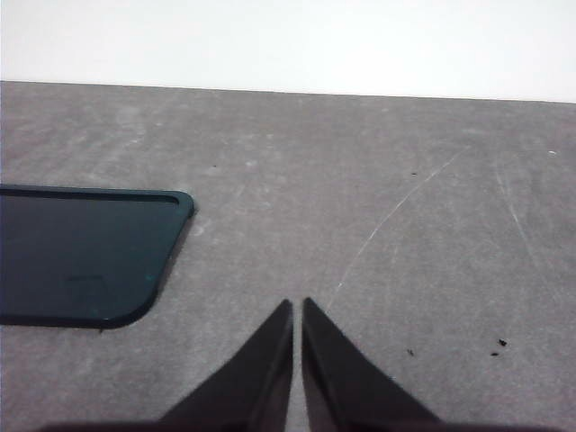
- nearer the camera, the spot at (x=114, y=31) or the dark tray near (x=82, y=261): the dark tray near (x=82, y=261)
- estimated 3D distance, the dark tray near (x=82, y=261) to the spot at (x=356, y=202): 0.244 m
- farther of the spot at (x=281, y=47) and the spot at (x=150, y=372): the spot at (x=281, y=47)
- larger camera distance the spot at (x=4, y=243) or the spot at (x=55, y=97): the spot at (x=55, y=97)
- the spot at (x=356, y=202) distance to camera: 0.400 m
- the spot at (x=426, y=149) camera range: 0.511 m
